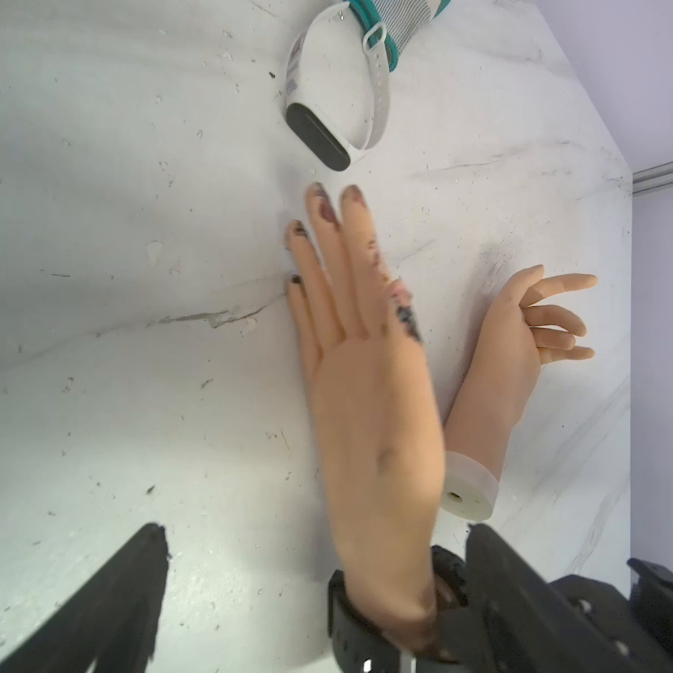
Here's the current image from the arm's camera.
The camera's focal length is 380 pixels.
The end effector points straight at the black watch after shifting 2.0 cm to the right and 9.3 cm down.
